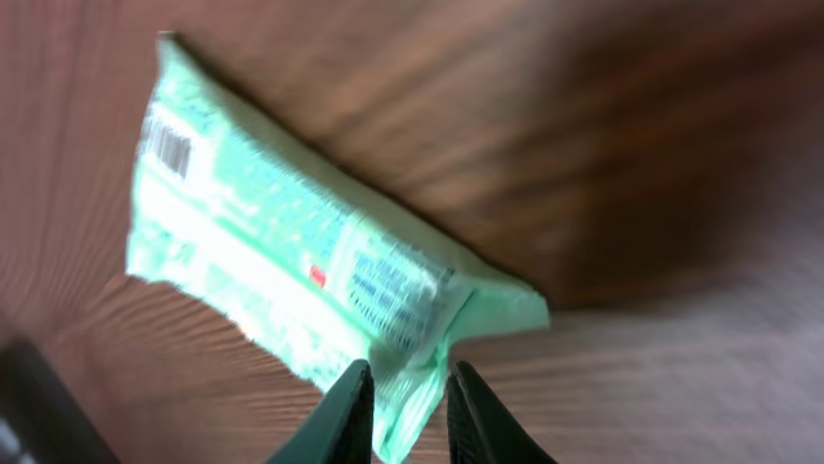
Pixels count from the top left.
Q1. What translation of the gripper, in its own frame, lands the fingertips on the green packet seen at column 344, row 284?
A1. left: 0.016m, up: 0.014m, forward: 0.019m

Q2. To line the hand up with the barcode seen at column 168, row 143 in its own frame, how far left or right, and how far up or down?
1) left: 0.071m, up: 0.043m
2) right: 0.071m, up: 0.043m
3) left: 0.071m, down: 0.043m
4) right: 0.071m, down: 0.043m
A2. 1)

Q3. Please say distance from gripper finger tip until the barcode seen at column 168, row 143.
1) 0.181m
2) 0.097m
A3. 2)

